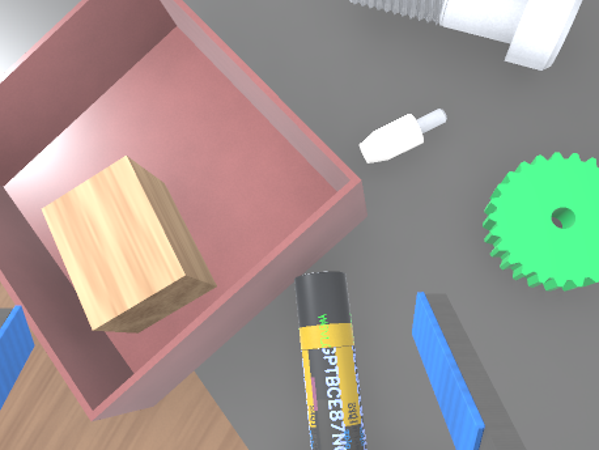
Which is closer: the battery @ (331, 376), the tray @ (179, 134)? The battery
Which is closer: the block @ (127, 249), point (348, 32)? The block @ (127, 249)
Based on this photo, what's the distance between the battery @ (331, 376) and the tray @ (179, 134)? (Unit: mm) 114 millimeters
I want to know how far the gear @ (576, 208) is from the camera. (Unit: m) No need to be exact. 0.18 meters
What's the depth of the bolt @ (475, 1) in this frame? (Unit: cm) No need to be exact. 19 centimeters
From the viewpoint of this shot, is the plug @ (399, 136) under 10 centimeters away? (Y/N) N
